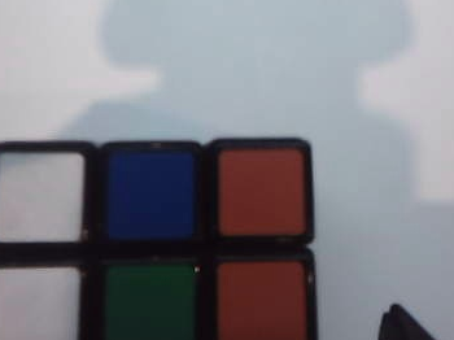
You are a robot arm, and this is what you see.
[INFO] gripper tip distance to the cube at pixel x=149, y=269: 1.0 cm.
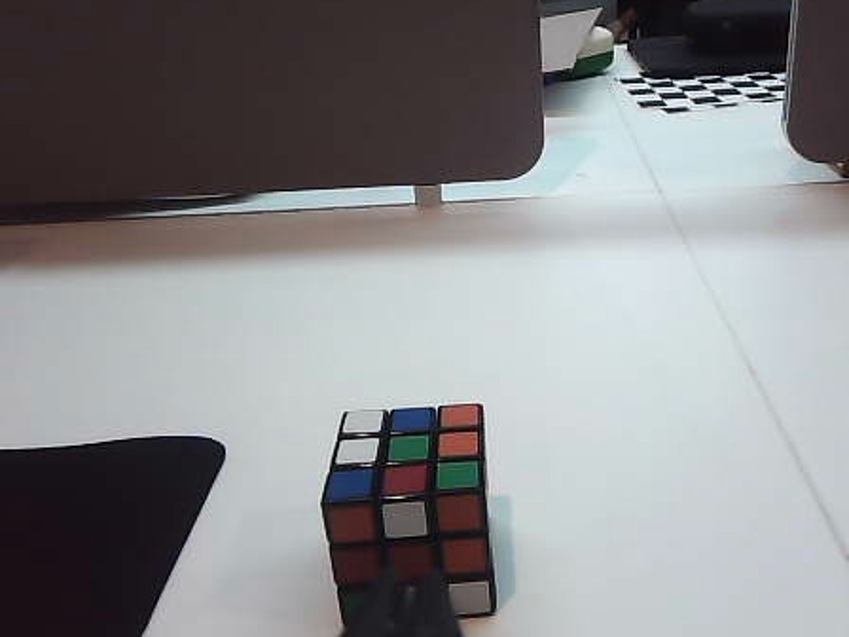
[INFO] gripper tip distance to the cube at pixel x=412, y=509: 21.2 cm.
